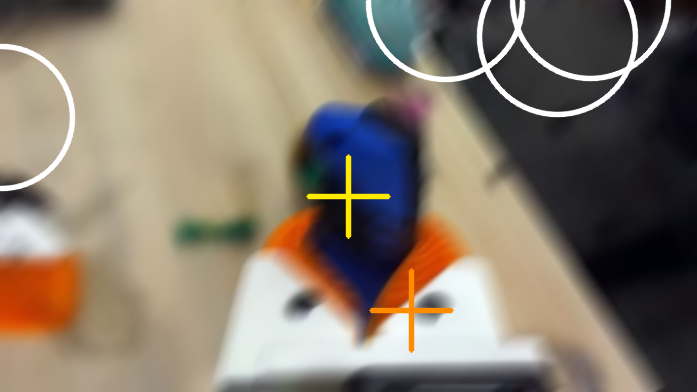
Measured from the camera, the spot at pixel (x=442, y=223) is 23.0 inches away.
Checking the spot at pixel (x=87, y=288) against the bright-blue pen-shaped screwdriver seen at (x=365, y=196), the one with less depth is the bright-blue pen-shaped screwdriver seen at (x=365, y=196).
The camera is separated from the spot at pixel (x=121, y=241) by 19.2 inches.
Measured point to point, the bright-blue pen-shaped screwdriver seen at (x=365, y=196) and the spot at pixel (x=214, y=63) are 21.9 inches apart.
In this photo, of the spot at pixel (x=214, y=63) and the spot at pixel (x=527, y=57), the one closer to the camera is the spot at pixel (x=214, y=63).
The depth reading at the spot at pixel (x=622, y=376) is 21.6 inches.
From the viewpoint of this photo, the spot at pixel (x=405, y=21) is 24.0 inches away.
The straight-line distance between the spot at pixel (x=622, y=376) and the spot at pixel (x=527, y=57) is 73.4 inches.
